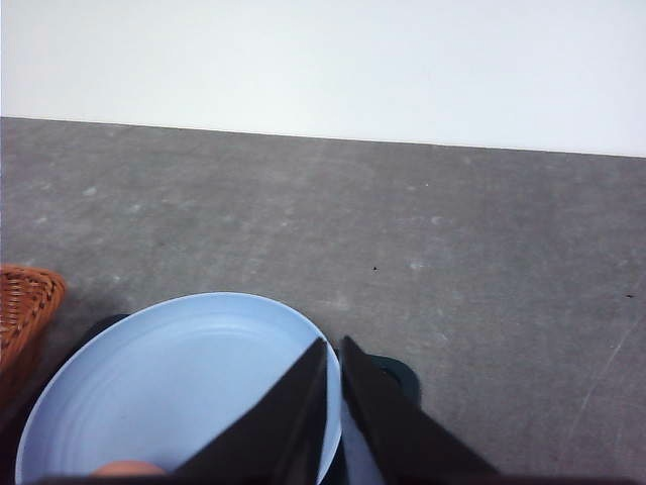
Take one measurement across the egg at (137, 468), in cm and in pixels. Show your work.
Actual size ~ 3.5 cm
Edge pixels: (98, 468), (160, 468)
Apparent size = 160 - 98 = 62 px
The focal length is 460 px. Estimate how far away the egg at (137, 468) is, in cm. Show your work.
Depth = focal length * actual size / apparent size = 460 * 3.5 / 62 = 26.0 cm
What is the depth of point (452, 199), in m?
0.55
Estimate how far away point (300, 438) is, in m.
0.07
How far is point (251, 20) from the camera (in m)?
0.62
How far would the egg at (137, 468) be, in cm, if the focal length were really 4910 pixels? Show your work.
Depth = focal length * actual size / apparent size = 4910 * 3.5 / 62 = 277.2 cm
